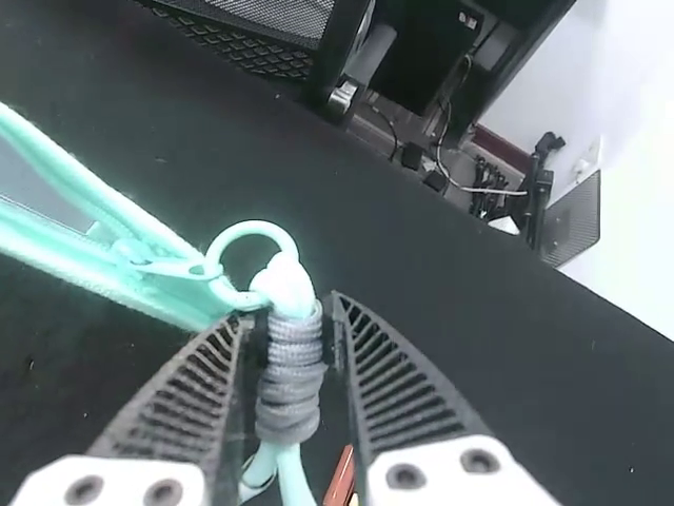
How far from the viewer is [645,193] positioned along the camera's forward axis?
1.054m

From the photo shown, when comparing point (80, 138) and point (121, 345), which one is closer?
point (121, 345)

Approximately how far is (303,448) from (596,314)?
0.322 m

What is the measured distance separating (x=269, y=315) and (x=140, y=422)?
0.144 feet

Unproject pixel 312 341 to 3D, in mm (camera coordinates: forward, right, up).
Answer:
(123, -5, -24)

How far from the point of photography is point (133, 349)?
0.304m

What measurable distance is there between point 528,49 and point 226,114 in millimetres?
1464

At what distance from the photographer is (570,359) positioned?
422mm

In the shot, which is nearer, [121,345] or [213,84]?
[121,345]

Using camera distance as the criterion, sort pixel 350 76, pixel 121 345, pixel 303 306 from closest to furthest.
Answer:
pixel 303 306
pixel 121 345
pixel 350 76

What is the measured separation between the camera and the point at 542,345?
1.381ft

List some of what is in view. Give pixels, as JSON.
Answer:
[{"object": "mint zipper-pull ring", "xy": [251, 258]}, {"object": "grey-wrapped cord", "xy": [286, 359]}]

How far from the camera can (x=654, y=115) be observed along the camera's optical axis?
1.197m

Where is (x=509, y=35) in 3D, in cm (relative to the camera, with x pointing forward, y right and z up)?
(162.9, 60.3, 71.7)

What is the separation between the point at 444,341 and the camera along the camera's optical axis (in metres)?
0.388

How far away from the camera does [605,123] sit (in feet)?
4.746

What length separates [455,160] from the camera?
1820 millimetres

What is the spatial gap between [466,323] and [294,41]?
0.441 meters
